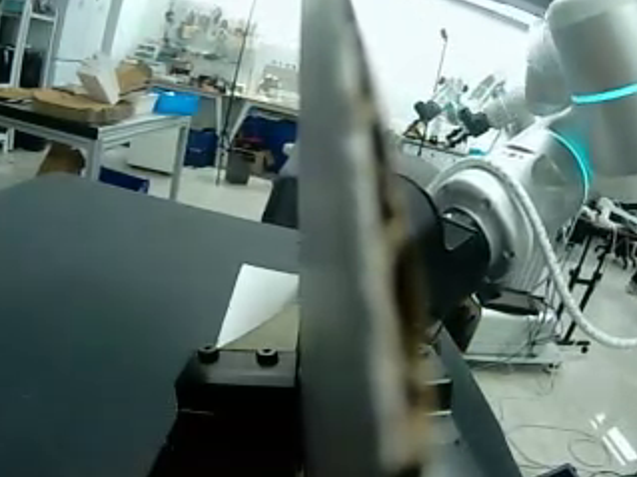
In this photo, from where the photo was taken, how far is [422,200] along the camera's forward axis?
0.262 metres

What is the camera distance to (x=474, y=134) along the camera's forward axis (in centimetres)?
139.3

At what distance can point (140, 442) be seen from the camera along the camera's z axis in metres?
0.256

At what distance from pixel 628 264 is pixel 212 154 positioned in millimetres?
4783

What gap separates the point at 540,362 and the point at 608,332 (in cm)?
102.5

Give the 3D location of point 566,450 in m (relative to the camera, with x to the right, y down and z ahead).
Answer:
(0.918, 0.852, 1.249)

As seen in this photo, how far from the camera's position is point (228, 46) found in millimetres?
4272

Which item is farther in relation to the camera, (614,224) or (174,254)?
(614,224)

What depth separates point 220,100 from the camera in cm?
406.5

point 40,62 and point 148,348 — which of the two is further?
point 40,62

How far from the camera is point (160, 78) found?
12.820 feet

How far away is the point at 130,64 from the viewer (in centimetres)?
152.0

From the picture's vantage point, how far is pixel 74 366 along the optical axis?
30.0 cm

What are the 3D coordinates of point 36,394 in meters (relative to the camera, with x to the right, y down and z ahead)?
(-0.210, 0.130, 0.254)

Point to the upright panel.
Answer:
[354, 270]

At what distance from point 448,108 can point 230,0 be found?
3416 millimetres

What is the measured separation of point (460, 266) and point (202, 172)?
3797 mm
